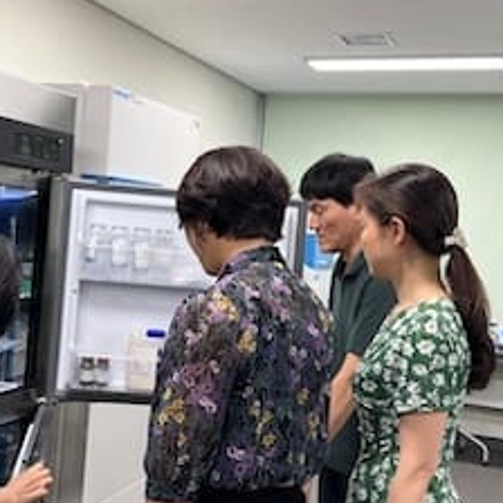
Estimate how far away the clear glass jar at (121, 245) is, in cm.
243.2
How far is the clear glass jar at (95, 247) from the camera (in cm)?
242.0
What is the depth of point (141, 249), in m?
2.447
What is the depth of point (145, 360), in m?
2.433
